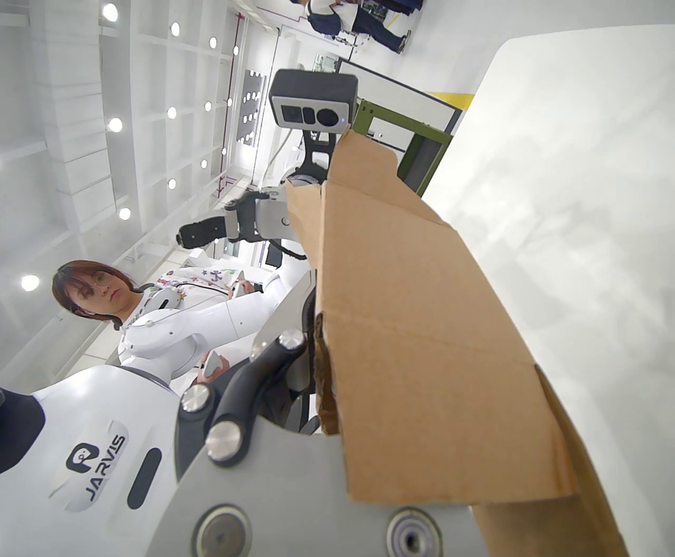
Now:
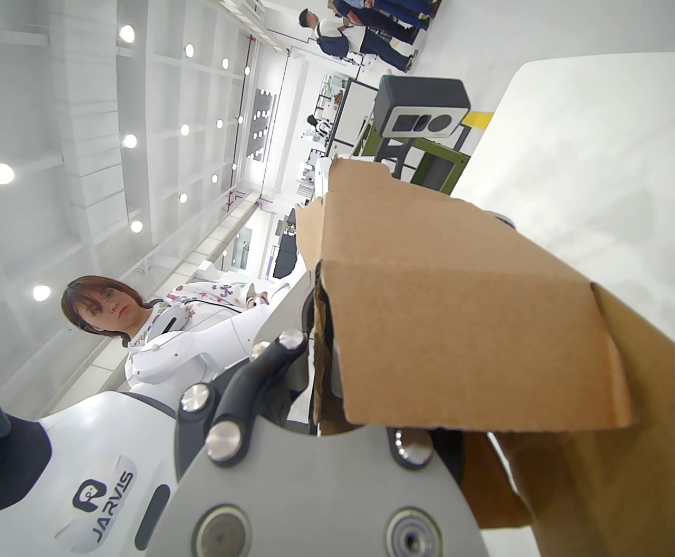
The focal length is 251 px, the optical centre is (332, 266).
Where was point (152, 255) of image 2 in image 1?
[142, 242]
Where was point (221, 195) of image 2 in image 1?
[211, 181]
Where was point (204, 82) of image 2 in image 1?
[191, 63]
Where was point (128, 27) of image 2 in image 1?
[111, 5]
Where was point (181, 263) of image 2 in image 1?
[171, 251]
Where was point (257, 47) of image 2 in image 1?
[245, 26]
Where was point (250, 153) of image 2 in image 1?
[240, 137]
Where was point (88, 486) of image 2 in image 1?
[81, 449]
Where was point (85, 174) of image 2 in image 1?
[70, 159]
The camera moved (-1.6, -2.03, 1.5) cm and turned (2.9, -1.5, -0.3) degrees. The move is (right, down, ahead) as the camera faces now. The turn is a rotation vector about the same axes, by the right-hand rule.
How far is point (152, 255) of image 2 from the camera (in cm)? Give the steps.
Match in image 1: (142, 242)
Lens distortion: small
Corrected for the turn = (142, 242) rotated by (-2.9, 1.5, 0.3) degrees = (153, 254)
Shift in x = 153 − 152 = 1 px, too small to triangulate
Estimated depth ≈ 531.7 cm
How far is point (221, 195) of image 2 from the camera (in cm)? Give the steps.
Match in image 1: (211, 181)
Lens distortion: small
Corrected for the turn = (211, 181) rotated by (-2.9, 1.5, 0.3) degrees = (221, 195)
Shift in x = 221 − 221 = 0 px, too small to triangulate
Estimated depth ≈ 663.3 cm
